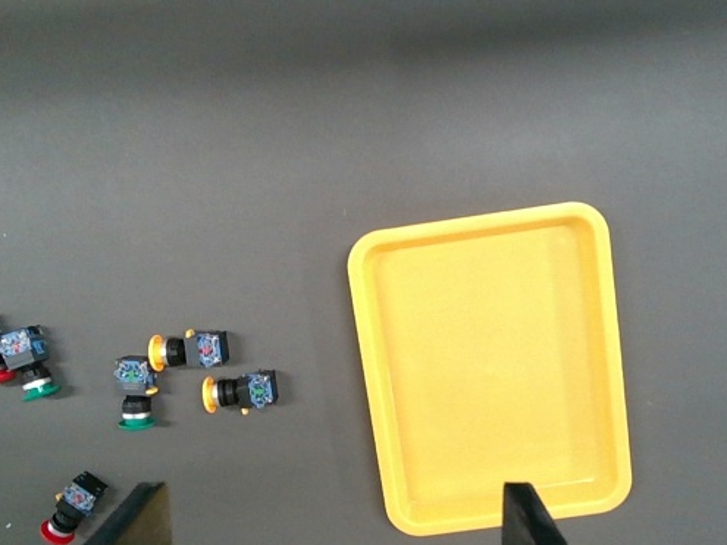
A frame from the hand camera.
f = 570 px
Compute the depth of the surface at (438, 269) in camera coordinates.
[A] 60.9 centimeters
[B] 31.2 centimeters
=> [A] 60.9 centimeters
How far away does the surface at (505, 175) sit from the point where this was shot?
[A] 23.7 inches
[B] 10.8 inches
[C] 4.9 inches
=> [A] 23.7 inches
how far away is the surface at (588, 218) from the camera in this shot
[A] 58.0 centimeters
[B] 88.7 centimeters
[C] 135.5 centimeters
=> [A] 58.0 centimeters
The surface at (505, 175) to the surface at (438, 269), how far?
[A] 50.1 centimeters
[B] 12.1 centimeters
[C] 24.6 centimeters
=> [B] 12.1 centimeters
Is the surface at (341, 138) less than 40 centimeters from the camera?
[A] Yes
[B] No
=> [B] No
